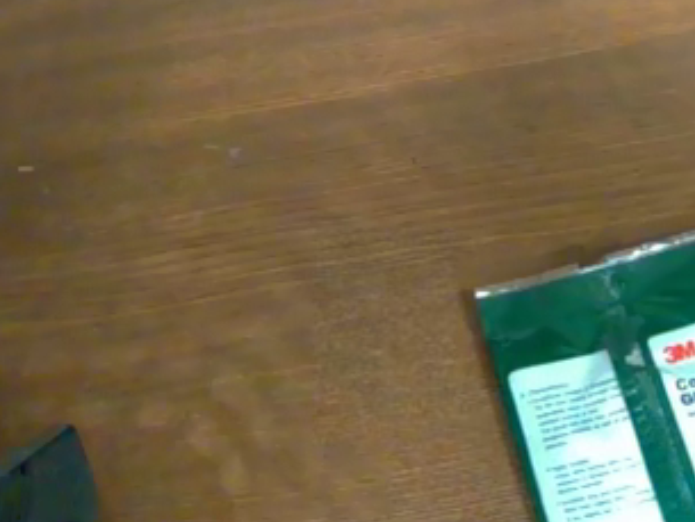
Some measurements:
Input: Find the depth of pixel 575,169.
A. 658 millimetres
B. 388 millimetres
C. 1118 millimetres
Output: B
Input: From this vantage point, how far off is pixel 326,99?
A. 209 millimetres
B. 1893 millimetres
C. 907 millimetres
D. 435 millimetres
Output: D
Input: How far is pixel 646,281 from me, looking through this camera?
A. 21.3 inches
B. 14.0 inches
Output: B
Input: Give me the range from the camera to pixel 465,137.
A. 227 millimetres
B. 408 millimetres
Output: B
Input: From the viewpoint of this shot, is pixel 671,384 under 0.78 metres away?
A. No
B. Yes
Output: B
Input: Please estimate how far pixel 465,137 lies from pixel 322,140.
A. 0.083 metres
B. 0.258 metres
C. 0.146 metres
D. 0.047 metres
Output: A
